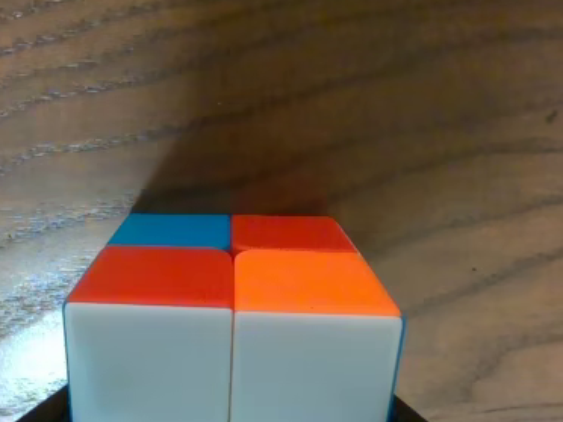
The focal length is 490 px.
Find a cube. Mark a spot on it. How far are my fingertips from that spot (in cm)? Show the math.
Where the fingertips would meet: at (224, 421), depth ≈ 9.5 cm
Cube: at (150, 298), depth ≈ 7.4 cm
Ahead = object depth − fingertip depth = 7.4 − 9.5 = -2.1 cm
Right of the fingertips ≈ -1.1 cm
Down from the fingertips ≈ -2.6 cm
Distance = √(ahead² + right² + down²) = √((-2.1)² + (-1.1)² + (-2.6)²) = 3.5 cm
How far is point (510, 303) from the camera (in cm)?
12.4
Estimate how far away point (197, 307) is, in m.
0.07
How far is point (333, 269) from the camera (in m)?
0.09
